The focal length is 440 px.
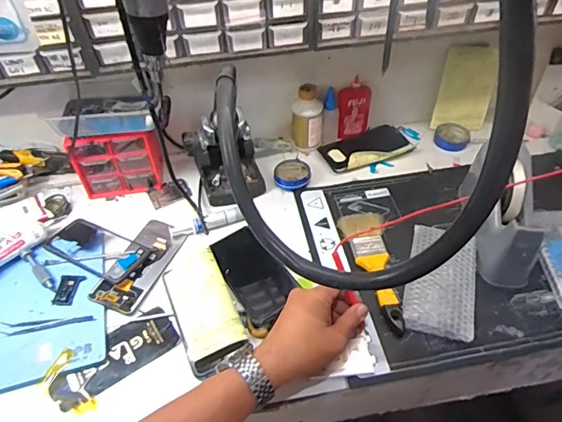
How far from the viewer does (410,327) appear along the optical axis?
55.5 cm

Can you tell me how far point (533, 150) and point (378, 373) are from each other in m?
0.545

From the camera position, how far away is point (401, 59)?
0.745 meters

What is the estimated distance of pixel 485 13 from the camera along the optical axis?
59.6cm

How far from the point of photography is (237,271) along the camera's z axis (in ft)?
2.845

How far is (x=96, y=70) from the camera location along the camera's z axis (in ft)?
1.853

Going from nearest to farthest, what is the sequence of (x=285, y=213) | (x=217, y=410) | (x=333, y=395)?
(x=217, y=410) → (x=333, y=395) → (x=285, y=213)

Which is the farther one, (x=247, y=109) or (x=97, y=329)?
(x=247, y=109)

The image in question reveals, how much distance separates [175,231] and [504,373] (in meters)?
0.501

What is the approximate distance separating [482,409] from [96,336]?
3.248 ft

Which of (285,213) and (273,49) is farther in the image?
(285,213)

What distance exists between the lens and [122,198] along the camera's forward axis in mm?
749

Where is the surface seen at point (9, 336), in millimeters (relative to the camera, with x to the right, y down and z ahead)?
(-358, 166, 574)

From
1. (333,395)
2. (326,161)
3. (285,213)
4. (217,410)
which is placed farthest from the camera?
(326,161)

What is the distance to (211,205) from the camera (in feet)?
2.367

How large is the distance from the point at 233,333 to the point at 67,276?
0.265m

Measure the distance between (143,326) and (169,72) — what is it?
40.0 cm

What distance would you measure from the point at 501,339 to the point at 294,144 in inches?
17.97

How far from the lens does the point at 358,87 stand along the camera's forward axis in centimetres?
76.2

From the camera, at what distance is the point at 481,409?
3.653ft

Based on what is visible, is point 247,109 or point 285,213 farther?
point 247,109

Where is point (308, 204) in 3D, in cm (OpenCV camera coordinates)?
(4.5, -1.1, 71.1)

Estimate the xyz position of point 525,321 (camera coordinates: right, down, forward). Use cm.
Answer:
(31.6, 14.3, 56.3)
